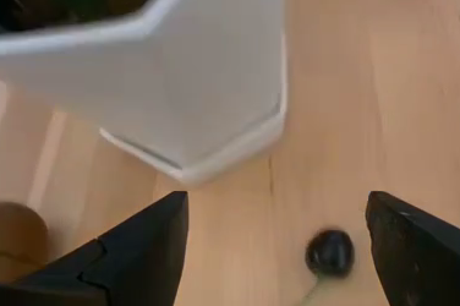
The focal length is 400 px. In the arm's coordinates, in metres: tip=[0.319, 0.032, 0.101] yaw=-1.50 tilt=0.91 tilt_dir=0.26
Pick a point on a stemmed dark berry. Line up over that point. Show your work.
Stemmed dark berry: pixel (330, 252)
Where the gripper would land: (315, 287)
Gap right in the image ≈ 0.010 m
Gap up in the image ≈ 0.012 m
Image right, in the arm's axes = (cos(yaw), sin(yaw)) = (cos(-1.50), sin(-1.50)) = (0.071, -0.997)
Image up, in the arm's axes = (-sin(yaw), cos(yaw)) = (0.997, 0.071)
Move = gap right × image right + gap up × image up = 0.010 × (0.071, -0.997) + 0.012 × (0.997, 0.071) = (0.013, -0.009) m
New position = tip + move = (0.319, 0.032) + (0.013, -0.009) = (0.332, 0.023) m
Distance to move = √(0.013² + (-0.009)²) = 0.016 m
Lined up to begin with (within 0.02 m)? 0.016 < 0.02, so yes
